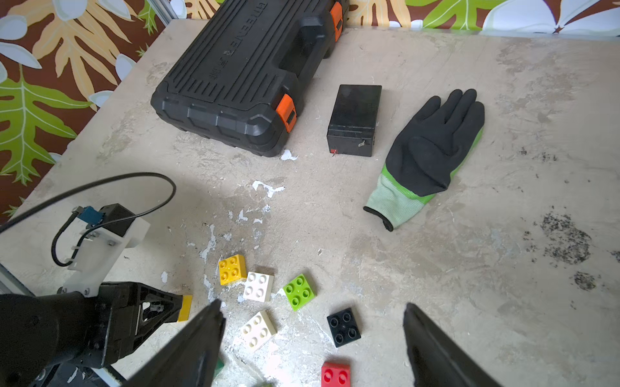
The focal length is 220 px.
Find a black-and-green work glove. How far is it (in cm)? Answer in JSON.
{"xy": [432, 148], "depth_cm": 31.2}
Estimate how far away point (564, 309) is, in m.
0.239
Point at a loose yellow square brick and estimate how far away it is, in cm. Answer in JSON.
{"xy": [232, 268], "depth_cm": 31.4}
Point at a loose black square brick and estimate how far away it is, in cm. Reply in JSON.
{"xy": [344, 326], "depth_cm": 25.9}
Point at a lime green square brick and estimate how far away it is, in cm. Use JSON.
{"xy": [299, 291], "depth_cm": 28.3}
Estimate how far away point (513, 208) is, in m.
0.285
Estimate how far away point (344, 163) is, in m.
0.360
